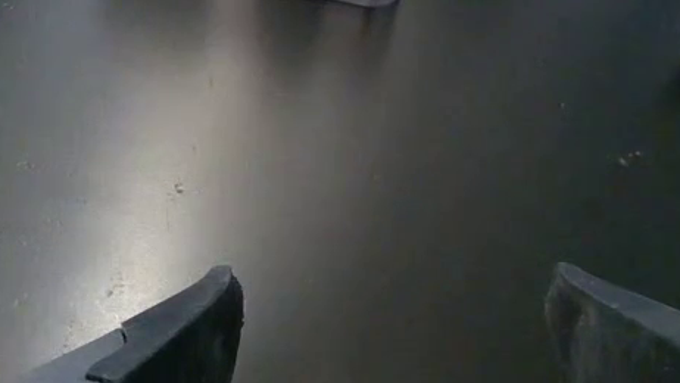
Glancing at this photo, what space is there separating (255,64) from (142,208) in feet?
0.31

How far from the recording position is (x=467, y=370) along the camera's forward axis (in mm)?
225

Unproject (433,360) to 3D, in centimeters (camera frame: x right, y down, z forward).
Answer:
(4.5, 8.1, 22.3)

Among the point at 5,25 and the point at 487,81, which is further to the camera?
the point at 487,81

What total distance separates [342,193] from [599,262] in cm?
14.9

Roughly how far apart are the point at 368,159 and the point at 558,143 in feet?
0.38

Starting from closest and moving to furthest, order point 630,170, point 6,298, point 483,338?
point 6,298 < point 483,338 < point 630,170

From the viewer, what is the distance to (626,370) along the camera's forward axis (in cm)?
7.7

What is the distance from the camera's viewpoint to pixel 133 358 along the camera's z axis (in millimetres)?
64

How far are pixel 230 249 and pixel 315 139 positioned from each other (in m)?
0.07

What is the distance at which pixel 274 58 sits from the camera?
260mm

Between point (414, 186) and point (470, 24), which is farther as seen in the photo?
point (470, 24)

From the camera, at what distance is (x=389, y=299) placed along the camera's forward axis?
229mm

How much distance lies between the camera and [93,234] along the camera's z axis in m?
0.21

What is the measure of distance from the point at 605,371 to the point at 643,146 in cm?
25.8

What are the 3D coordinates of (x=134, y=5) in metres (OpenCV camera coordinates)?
(-0.107, -0.097, 0.254)

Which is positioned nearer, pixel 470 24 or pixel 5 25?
pixel 5 25

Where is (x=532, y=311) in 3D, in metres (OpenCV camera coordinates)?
(0.099, 0.062, 0.241)

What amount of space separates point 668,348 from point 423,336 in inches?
6.53

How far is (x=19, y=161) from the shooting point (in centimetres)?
21.7

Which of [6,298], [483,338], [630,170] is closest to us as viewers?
[6,298]

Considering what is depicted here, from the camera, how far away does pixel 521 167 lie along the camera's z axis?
26.8 centimetres

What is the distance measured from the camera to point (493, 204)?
0.26m
